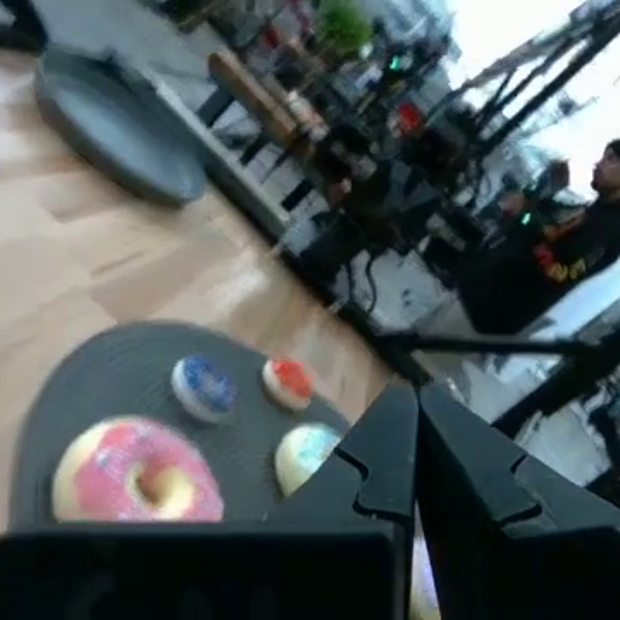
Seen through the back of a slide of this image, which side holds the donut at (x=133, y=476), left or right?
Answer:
right
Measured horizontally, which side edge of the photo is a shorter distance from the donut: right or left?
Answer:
left
